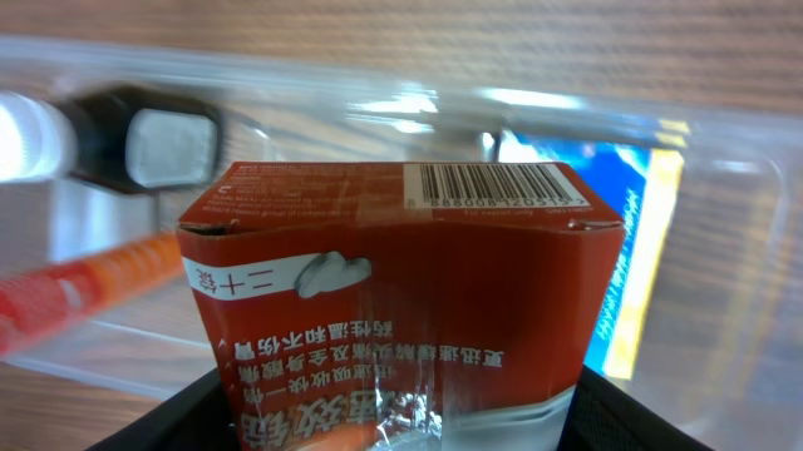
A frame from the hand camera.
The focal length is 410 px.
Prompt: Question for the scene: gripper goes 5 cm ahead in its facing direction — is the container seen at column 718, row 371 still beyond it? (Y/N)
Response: Y.

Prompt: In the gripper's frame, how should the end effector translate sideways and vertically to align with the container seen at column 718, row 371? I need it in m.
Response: You'd move 0.181 m right and 0.100 m down.

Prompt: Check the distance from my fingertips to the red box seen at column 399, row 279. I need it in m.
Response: I estimate 0.039 m.

